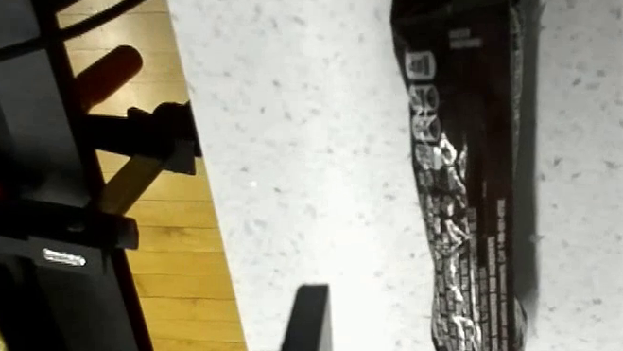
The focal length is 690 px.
### Point (104, 338) is further than point (483, 288) by how much?
A. 203 mm
B. 138 mm
A

### Point (96, 314) is further than point (311, 40) by how much?
A. 188 mm
B. 97 mm
A

### Point (19, 281) is further than point (547, 218) by how much?
A. 94 mm
B. 165 mm
B

### For this image, determine the depth of point (590, 183).
A. 207 mm
B. 419 mm
A

### What's the straight distance from point (483, 288) over to point (104, 338)?
A. 270 mm
B. 153 mm
A

